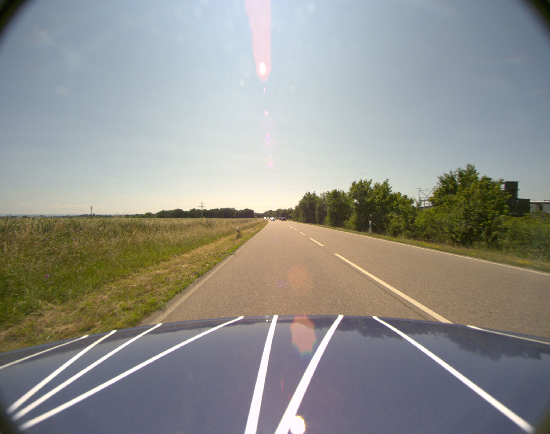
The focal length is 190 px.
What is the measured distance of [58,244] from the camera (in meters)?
6.62

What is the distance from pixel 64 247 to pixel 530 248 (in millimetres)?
15943

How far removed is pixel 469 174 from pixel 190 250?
22428mm

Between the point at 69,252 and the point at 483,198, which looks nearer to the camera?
the point at 69,252

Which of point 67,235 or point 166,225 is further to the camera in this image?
point 166,225

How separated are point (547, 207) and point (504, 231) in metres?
49.5

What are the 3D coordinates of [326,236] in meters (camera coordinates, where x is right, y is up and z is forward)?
(3.97, -1.38, 15.18)

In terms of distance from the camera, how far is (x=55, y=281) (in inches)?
167

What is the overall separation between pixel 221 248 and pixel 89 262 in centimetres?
556

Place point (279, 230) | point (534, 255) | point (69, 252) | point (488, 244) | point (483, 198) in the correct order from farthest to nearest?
point (279, 230), point (483, 198), point (488, 244), point (534, 255), point (69, 252)

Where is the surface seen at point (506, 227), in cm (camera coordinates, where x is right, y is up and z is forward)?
(948, -35, 795)

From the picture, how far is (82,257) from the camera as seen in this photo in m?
5.42

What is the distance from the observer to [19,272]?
4112 millimetres

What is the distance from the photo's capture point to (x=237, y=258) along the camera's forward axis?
8057 mm

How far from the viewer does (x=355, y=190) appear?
19879 millimetres

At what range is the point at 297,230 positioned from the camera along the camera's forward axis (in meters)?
23.4

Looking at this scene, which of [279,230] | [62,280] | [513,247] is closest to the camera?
[62,280]

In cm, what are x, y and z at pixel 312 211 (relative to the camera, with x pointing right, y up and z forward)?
(822, 171, 4407)

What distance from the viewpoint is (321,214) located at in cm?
3687

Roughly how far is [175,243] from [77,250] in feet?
13.4

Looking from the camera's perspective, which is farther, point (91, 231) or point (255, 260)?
point (91, 231)

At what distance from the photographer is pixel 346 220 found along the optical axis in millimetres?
27324

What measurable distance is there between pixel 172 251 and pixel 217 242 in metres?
5.07
